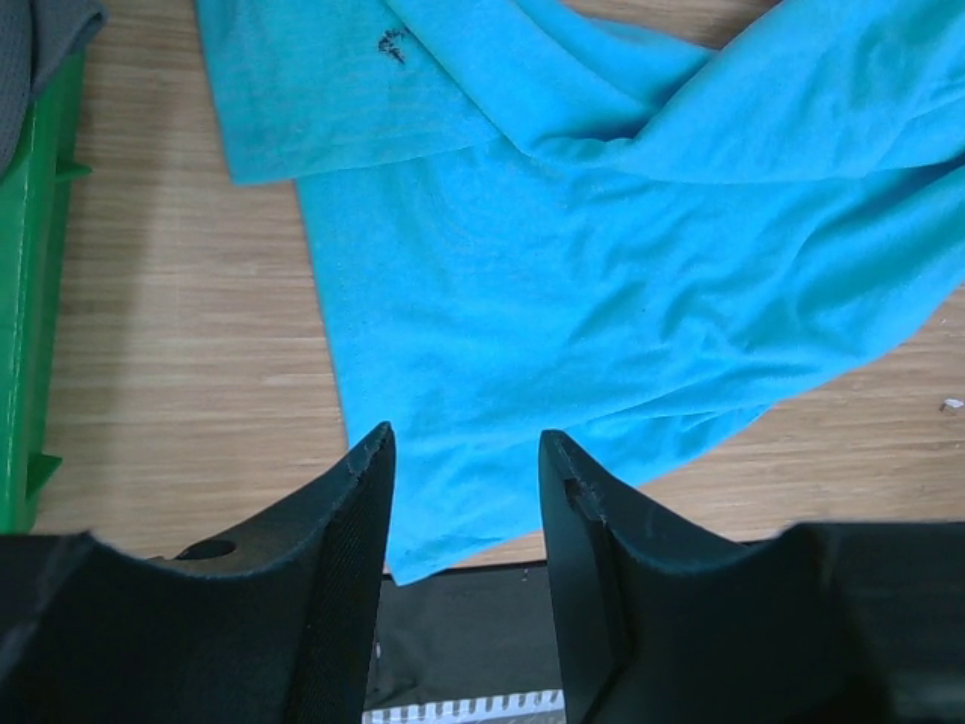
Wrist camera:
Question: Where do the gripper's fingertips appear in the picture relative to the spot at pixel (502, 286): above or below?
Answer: below

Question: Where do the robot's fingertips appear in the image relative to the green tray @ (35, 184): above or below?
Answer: below

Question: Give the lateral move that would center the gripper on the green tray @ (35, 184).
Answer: 12.0 cm left

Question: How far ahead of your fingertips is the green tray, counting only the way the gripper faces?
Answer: 6.1 cm

